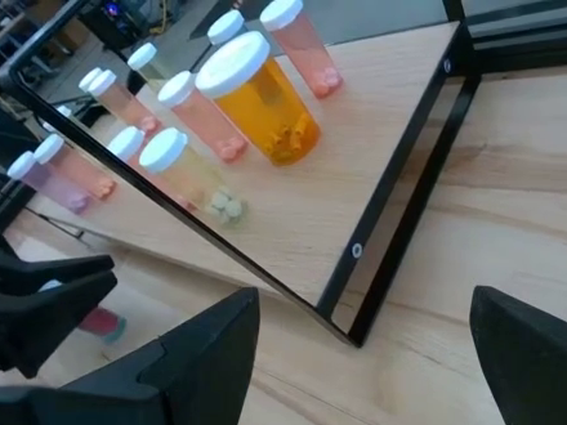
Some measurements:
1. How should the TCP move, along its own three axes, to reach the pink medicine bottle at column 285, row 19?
left by 1.2 in, then up by 3.2 in, then forward by 5.8 in
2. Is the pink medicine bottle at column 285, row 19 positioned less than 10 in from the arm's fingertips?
yes
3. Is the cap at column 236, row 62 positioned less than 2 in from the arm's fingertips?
no
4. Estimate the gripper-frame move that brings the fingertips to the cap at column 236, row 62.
left by 2.0 in, then up by 2.4 in, then forward by 4.5 in
